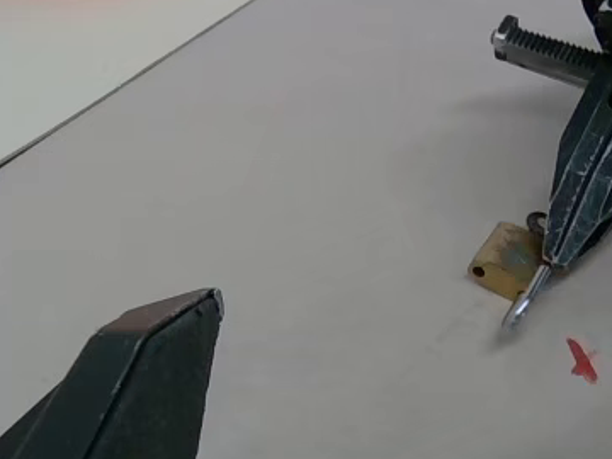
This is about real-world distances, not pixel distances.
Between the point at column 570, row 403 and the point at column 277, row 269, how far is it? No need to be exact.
Roughly 10 cm
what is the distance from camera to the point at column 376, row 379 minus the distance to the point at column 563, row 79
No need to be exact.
Roughly -5 cm
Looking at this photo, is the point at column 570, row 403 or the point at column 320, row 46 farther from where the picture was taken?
The point at column 320, row 46
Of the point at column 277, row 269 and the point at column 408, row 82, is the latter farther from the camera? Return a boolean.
True
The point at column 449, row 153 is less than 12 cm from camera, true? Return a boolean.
False
